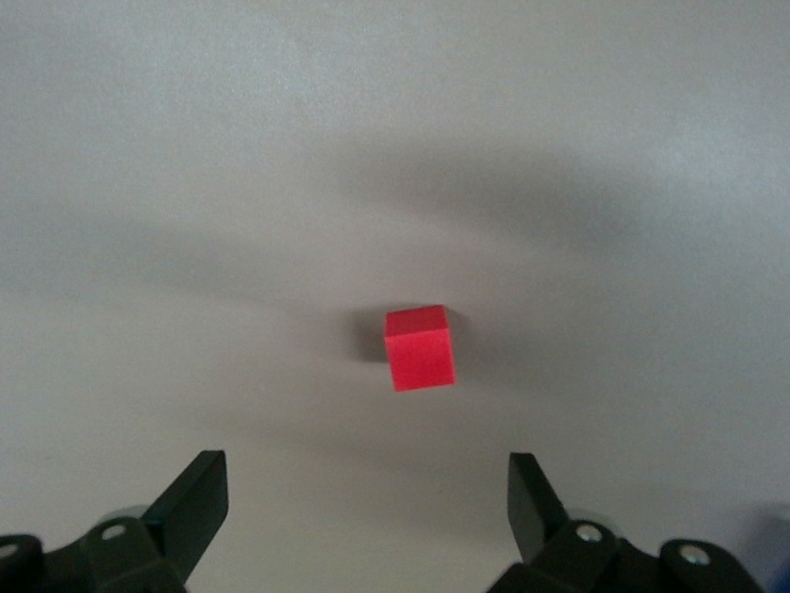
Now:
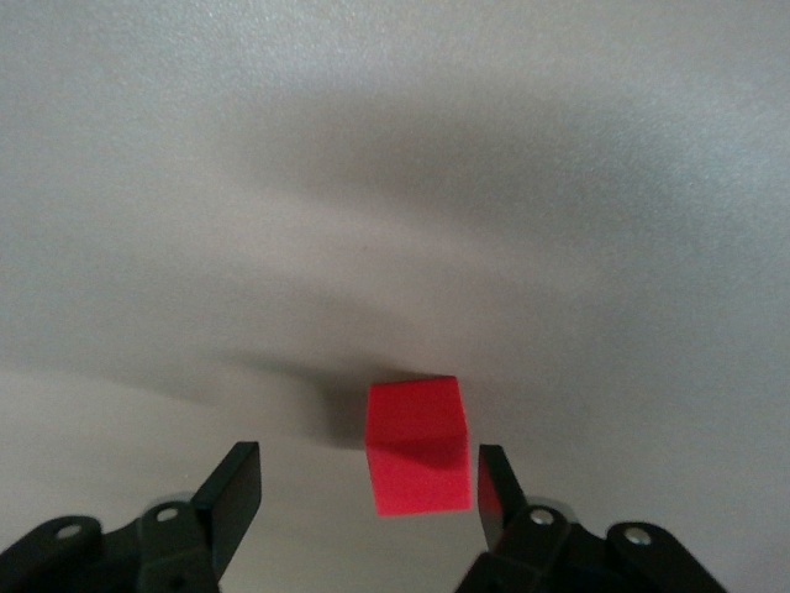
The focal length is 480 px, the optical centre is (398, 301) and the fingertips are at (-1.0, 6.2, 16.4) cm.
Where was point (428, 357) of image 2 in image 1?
[426, 294]
